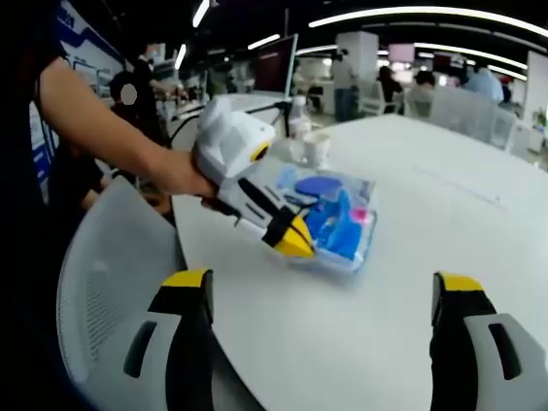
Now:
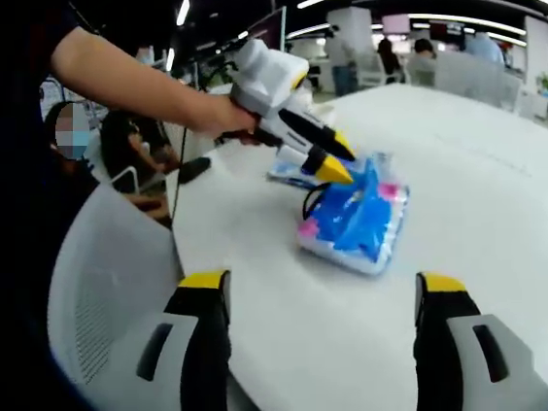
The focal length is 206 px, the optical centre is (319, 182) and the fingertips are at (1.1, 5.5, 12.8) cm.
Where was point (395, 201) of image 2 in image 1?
[365, 223]
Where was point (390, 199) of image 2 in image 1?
[360, 222]
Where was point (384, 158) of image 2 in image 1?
[368, 185]
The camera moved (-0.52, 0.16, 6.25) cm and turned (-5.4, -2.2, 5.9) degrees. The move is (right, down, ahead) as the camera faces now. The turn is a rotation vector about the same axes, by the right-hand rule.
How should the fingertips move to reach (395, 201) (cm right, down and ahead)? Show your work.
Same point in image 1: (365, 223)
Lens distortion: too large to triangulate
Depth by eye ≈ 24.2 cm
Right of the camera ≈ 9.5 cm
Down from the camera ≈ 2.4 cm
Offset = (right, down, depth) - fingertips = (9.5, 2.4, 24.2) - (1.1, 5.5, 12.8) = (8.4, -3.1, 11.4) cm
Between the fingers? no
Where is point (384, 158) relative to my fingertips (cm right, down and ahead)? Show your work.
Same point in image 1: (368, 185)
Lens distortion: too large to triangulate
Depth by eye ≈ 34.6 cm
Right of the camera ≈ 11.4 cm
Down from the camera ≈ -4.1 cm
Offset = (right, down, depth) - fingertips = (11.4, -4.1, 34.6) - (1.1, 5.5, 12.8) = (10.3, -9.6, 21.8) cm
Between the fingers? no
